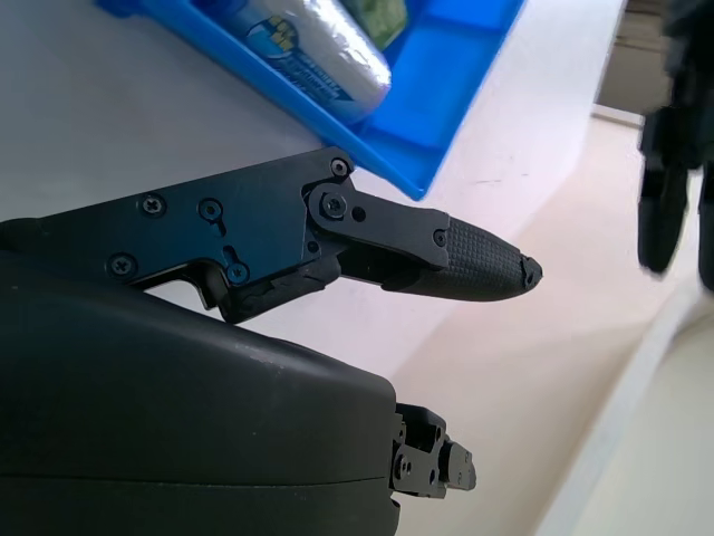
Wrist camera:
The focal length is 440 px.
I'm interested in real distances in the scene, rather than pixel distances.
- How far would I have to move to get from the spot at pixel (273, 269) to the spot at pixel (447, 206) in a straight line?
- 44.9 cm
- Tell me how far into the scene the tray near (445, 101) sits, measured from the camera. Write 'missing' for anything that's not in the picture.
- 32.1 cm
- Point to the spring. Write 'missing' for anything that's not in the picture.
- missing
